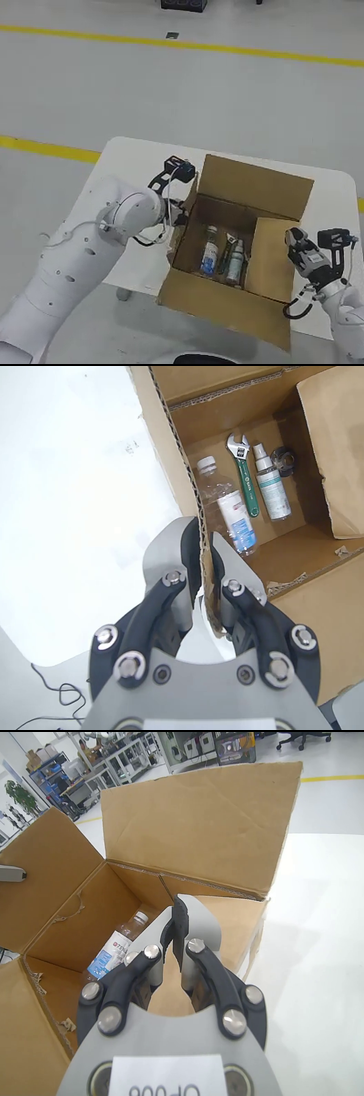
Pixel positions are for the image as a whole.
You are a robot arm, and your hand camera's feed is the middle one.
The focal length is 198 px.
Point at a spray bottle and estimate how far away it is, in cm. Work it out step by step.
Pixel: (272, 486)
Edges: (257, 444), (282, 519)
Apparent span = √((282 − 257)² + (519 − 444)²) = 79 px
Real span ≈ 13.4 cm
Depth = focal length × real span / apparent span = 198 × 13.4 / 79 = 33.6 cm
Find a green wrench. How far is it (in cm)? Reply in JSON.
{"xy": [243, 474], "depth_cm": 33.4}
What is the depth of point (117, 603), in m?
0.377
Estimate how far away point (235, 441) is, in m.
0.335
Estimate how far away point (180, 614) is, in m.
0.091
